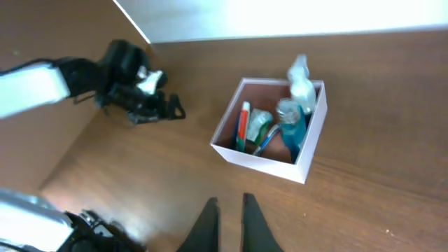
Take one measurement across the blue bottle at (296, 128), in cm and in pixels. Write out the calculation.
True size ≈ 4.6 cm
Edges: (280, 132), (305, 127)
Size in the image = √((305 − 280)² + (132 − 127)²) = 25 px
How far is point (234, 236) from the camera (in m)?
0.46
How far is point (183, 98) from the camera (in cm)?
78.7
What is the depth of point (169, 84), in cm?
87.5
